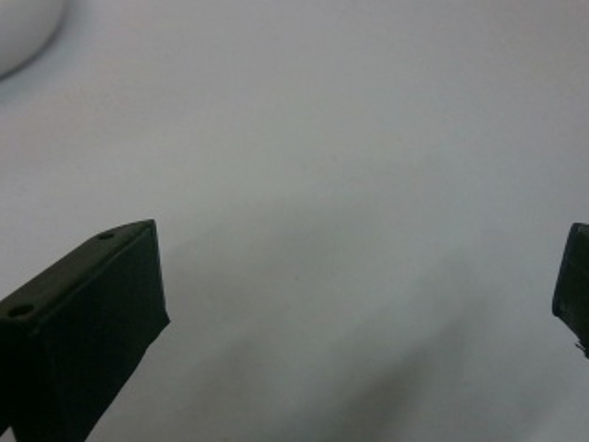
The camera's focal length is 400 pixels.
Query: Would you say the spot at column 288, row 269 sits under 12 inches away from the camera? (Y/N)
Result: Y
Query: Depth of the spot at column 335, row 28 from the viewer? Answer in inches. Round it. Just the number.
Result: 8
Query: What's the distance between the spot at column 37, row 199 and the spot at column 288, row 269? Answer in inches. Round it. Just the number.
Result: 4
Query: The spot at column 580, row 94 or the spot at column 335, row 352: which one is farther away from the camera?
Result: spot at column 580, row 94
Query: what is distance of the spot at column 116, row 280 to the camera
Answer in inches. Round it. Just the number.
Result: 3
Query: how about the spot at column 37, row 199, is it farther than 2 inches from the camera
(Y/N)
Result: Y
